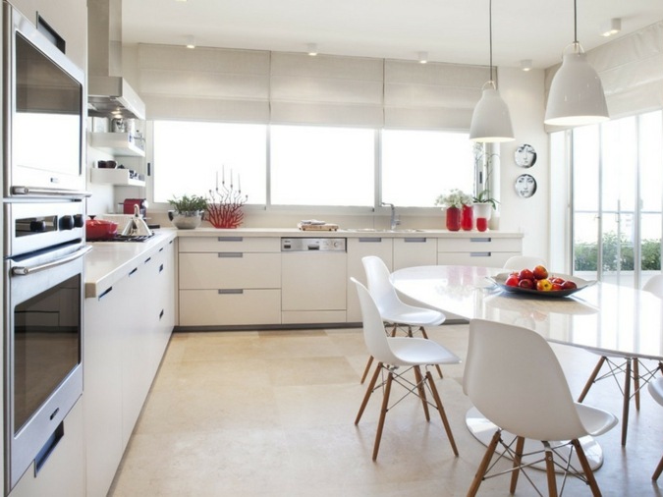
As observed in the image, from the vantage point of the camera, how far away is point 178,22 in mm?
4467

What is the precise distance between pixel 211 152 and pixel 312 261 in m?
1.54

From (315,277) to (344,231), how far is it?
20.3 inches

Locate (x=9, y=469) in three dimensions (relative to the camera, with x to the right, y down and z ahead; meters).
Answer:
(-0.65, 0.44, 1.07)

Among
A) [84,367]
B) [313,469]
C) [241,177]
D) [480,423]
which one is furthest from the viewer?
[241,177]

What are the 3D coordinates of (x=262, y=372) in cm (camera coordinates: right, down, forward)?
(-47, 85, 366)

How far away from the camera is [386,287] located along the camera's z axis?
362cm

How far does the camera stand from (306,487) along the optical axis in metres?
2.15

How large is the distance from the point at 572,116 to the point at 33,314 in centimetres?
239

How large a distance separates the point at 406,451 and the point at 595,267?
12.5ft

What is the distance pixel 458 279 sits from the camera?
3.12 m

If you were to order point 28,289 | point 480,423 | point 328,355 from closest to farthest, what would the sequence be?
point 28,289 < point 480,423 < point 328,355

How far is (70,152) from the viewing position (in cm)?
151

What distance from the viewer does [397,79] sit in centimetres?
557

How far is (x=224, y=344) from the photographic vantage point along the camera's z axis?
14.5 feet

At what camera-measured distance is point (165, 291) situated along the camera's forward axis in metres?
4.00

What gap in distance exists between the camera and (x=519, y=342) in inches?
64.2

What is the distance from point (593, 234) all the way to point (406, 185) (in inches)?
76.9

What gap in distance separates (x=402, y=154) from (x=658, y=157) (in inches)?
92.3

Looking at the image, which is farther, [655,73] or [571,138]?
[571,138]

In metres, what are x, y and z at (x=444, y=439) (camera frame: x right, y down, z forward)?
(0.55, 0.93, 2.62)

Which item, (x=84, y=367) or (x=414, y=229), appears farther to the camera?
(x=414, y=229)

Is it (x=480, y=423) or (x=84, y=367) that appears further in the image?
(x=480, y=423)
